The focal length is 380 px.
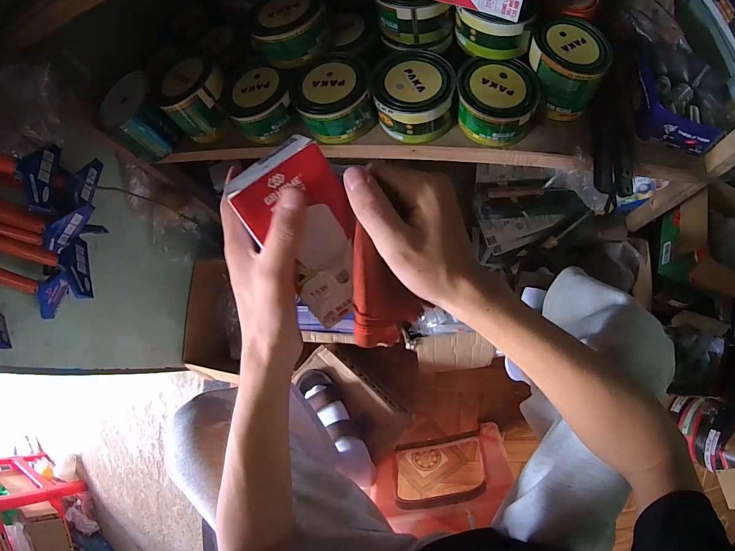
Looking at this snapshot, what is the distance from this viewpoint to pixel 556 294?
52.9cm

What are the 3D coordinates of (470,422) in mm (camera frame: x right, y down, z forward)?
(268, 390, 908)

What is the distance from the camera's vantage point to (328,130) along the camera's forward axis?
0.444 metres

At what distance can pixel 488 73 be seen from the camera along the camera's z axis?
39.3 centimetres

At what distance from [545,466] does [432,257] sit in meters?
0.299

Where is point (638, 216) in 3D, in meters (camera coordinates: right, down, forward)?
(0.566, -0.115, 0.629)

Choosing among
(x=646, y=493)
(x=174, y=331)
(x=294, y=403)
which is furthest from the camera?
(x=174, y=331)

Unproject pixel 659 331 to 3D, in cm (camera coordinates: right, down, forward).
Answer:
(28.6, 6.2, 28.5)

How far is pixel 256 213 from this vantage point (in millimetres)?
242

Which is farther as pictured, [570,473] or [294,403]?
[294,403]

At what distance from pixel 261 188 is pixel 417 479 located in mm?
935

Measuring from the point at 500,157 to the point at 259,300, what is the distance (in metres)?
0.376

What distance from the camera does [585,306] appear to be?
0.432 m

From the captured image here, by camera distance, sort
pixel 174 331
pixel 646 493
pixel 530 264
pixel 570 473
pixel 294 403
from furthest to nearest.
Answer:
pixel 174 331 > pixel 530 264 > pixel 294 403 > pixel 570 473 > pixel 646 493

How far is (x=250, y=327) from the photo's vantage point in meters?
0.261

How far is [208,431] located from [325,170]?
0.265 meters

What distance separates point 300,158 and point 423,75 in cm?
26.0

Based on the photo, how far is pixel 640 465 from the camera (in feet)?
0.708

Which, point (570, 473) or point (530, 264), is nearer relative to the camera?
point (570, 473)

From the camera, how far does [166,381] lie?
1108mm

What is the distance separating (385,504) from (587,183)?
59.7 cm

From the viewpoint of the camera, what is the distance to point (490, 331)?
0.841 feet

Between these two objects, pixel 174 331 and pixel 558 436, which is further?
pixel 174 331
